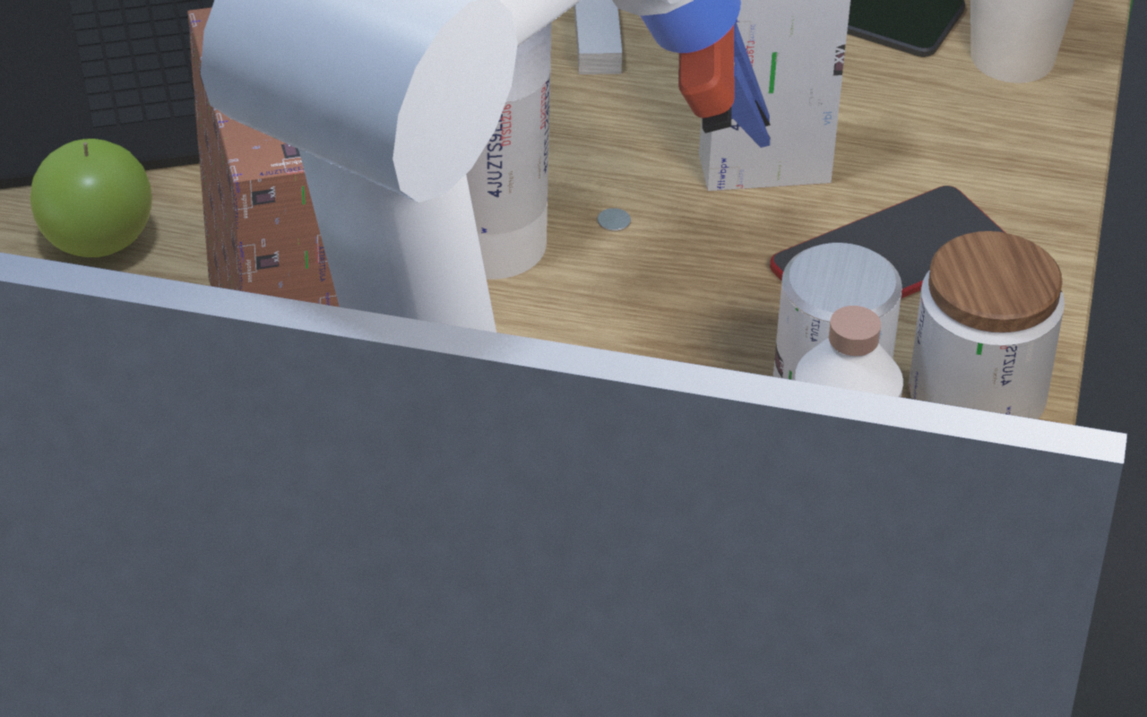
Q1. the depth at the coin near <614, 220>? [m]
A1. 2.09 m

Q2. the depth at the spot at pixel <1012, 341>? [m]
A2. 1.88 m

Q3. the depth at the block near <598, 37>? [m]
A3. 2.21 m

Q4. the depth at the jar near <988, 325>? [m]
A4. 1.88 m

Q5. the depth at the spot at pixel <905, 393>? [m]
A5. 1.97 m

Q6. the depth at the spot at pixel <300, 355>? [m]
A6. 1.51 m

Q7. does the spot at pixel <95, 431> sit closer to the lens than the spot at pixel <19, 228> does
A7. yes

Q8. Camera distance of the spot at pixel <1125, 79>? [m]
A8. 3.67 m

